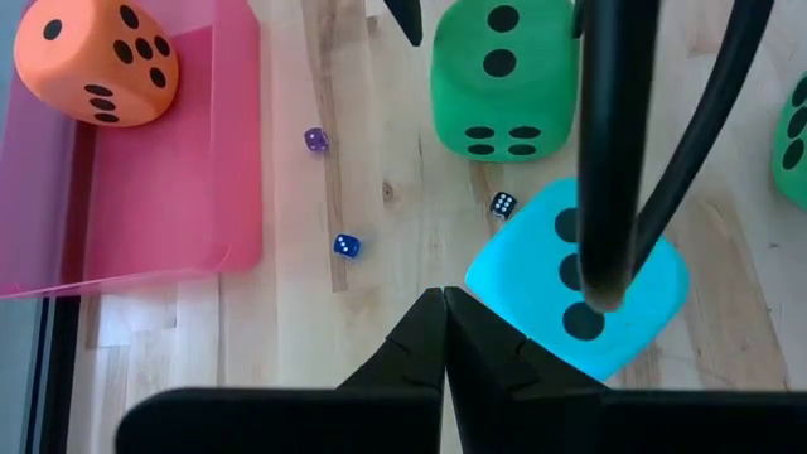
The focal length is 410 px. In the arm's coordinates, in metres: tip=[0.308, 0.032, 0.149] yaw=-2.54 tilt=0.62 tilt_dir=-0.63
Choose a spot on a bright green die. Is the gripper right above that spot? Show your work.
Bright green die: at (506, 46)
Where the gripper would land: (483, 317)
Gap right in the image ≈ 0.023 m
Gap up in the image ≈ 0.137 m
Image right, in the arm's axes = (cos(yaw), sin(yaw)) = (cos(-2.54), sin(-2.54)) = (-0.824, -0.566)
Image up, in the arm's axes = (-sin(yaw), cos(yaw)) = (0.566, -0.824)
Move = gap right × image right + gap up × image up = 0.023 × (-0.824, -0.566) + 0.137 × (0.566, -0.824) = (0.059, -0.126) m
New position = tip + move = (0.308, 0.032) + (0.059, -0.126) = (0.367, -0.094) m
Length of the move = √(0.059² + (-0.126)²) = 0.139 m
Lined up (within 0.02 m)? 0.139 ≥ 0.02, so no
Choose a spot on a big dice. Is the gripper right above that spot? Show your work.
Big dice: at (96, 62)
Where the gripper would land: (483, 317)
Gap right in the image ≈ -0.269 m
Gap up in the image ≈ 0.183 m
Image right, in the arm's axes = (cos(yaw), sin(yaw)) = (cos(-2.54), sin(-2.54)) = (-0.824, -0.566)
Image up, in the arm's axes = (-sin(yaw), cos(yaw)) = (0.566, -0.824)
Move = gap right × image right + gap up × image up = -0.269 × (-0.824, -0.566) + 0.183 × (0.566, -0.824) = (0.325, 0.001) m
New position = tip + move = (0.308, 0.032) + (0.325, 0.001) = (0.633, 0.033) m
Length of the move = √(0.325² + 0.001²) = 0.325 m
Lined up (within 0.02 m)? 0.325 ≥ 0.02, so no
